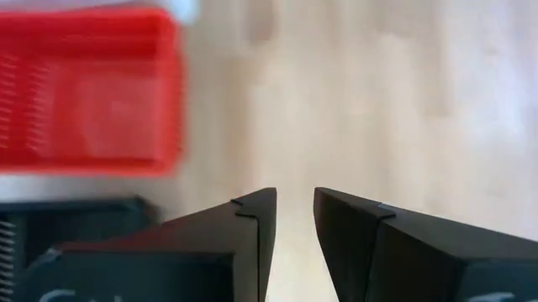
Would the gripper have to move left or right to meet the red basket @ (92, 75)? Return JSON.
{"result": "left"}
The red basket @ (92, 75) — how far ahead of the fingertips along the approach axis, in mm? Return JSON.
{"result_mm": 322}
